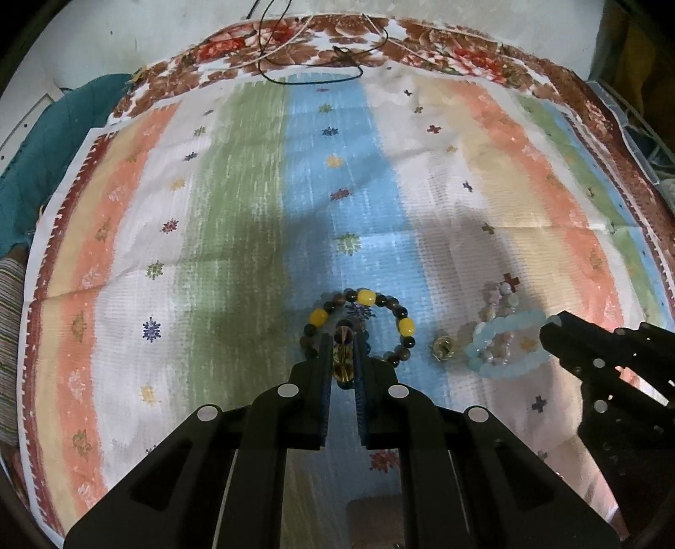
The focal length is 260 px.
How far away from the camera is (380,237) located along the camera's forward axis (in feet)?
0.735

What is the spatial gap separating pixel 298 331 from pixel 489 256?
0.604ft

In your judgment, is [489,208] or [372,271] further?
[489,208]

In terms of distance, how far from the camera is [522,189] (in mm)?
259

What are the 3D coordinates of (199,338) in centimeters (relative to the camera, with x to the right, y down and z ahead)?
(-11.6, 4.9, 18.5)

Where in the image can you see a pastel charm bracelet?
[500,300]

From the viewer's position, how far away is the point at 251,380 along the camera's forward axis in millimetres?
174

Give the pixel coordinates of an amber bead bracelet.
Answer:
[343,359]

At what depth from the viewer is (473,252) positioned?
21.8cm

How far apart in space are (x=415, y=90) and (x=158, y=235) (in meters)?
0.444

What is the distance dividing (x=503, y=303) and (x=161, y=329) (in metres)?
0.303

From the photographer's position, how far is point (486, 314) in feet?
0.639

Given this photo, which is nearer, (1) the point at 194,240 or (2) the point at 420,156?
(1) the point at 194,240

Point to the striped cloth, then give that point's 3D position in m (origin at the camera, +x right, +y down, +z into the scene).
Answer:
(236, 211), at (-0.105, -0.067, 0.238)

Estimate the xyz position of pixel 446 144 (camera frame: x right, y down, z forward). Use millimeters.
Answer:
(134, -172, 282)

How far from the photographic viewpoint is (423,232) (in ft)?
0.742

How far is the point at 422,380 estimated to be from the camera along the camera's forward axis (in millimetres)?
176

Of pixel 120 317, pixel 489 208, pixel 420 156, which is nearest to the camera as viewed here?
pixel 120 317

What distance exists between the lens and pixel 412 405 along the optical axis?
66 millimetres

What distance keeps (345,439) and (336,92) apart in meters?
0.447

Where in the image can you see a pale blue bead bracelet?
(508, 368)
